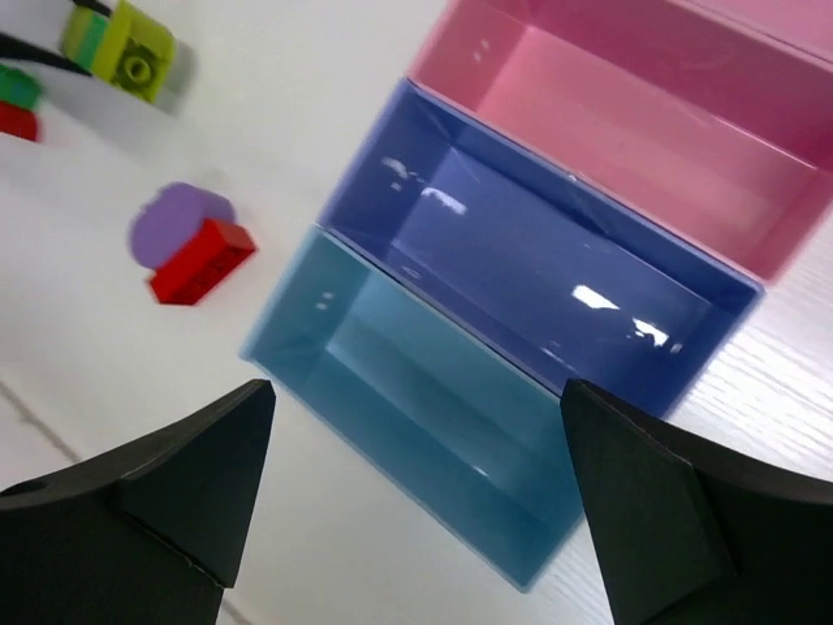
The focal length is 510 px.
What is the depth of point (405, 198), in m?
0.276
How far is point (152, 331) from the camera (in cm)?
35.5
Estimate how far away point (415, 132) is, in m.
0.244
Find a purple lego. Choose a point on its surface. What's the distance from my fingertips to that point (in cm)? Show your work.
Where the fingertips would meet: at (416, 393), depth ≈ 14.9 cm
Purple lego: at (169, 222), depth ≈ 31.3 cm
Forward = object depth - fingertip depth = 31.3 - 14.9 = 16.4 cm
Right of the fingertips ≈ -15.5 cm
Down from the fingertips ≈ -8.1 cm
Total distance = sqrt(forward^2 + right^2 + down^2) = sqrt(16.4^2 + (-15.5)^2 + (-8.1)^2) = 24.0 cm
